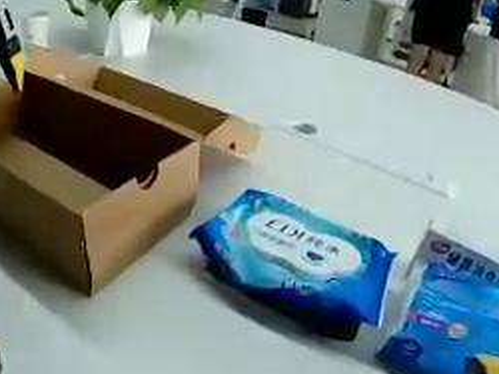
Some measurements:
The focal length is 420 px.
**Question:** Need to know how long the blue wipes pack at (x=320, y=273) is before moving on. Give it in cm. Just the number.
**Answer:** 16.8

